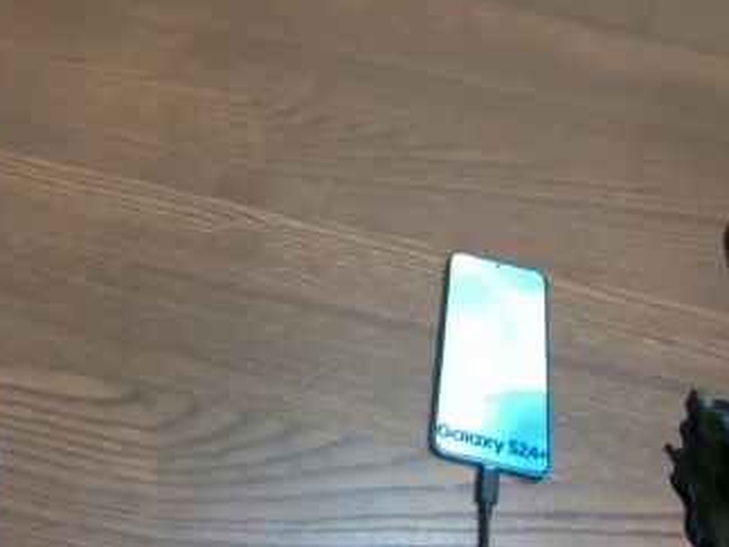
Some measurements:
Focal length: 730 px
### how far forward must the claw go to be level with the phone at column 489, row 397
Around 11.4 inches to go.

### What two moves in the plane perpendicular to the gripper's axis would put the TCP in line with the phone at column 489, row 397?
It's 3.8 inches to the right and 10.6 inches down.

